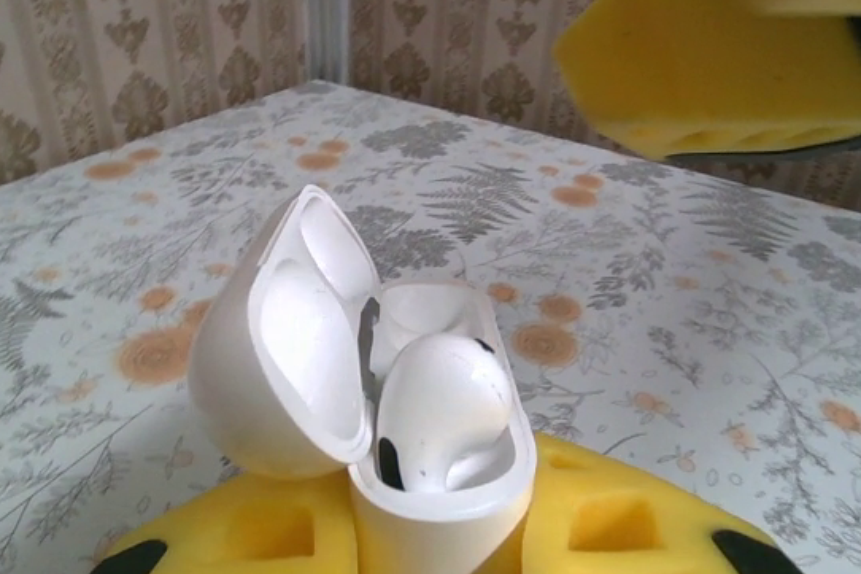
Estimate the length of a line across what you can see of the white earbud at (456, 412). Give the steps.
True size: about 1.5 cm
Endpoints: (377, 412), (510, 412)
Apparent size = 510 - 377 = 133 px
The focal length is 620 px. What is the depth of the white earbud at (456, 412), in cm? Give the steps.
Distance = focal length * true size / apparent size = 620 * 1.5 / 133 = 7.0 cm
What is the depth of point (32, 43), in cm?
51.0
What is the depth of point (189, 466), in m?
0.279
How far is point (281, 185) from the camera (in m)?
0.538
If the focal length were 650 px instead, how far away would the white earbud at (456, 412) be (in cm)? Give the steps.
Distance = focal length * true size / apparent size = 650 * 1.5 / 133 = 7.3 cm
